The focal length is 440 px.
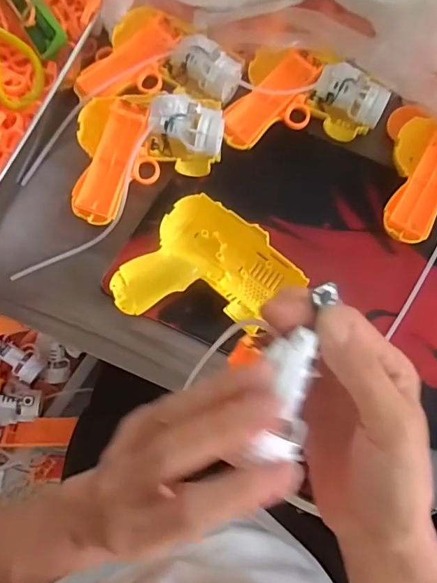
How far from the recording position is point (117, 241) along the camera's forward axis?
402mm

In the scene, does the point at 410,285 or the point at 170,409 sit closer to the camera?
the point at 170,409

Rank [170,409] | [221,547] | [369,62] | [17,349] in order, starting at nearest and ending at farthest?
[170,409]
[221,547]
[369,62]
[17,349]

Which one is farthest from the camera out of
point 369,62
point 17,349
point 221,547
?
point 17,349

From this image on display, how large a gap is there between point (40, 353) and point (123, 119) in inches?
13.04

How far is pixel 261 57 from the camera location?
43.3 cm

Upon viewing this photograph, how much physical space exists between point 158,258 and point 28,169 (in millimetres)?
158

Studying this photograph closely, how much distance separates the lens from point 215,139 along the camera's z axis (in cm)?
38.9

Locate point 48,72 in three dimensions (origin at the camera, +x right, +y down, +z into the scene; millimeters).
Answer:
(-161, -208, 419)

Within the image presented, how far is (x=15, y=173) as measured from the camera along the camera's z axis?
1.343ft

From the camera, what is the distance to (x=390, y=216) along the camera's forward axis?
39.0 cm

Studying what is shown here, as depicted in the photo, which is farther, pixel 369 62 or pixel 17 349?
pixel 17 349

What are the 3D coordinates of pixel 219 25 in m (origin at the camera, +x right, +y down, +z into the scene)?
(0.001, -0.260, 0.428)

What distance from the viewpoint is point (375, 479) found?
0.193 m

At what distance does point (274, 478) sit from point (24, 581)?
16.6 centimetres

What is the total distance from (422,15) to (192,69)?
8.25 inches

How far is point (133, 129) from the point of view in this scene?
1.324 feet

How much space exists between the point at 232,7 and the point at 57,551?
45.6cm

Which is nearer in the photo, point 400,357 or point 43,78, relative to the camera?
point 400,357

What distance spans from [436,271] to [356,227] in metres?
0.081

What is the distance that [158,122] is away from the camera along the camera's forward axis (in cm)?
39.5

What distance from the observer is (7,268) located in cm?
41.6

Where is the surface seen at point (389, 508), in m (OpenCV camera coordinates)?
(0.074, 0.094, 0.192)
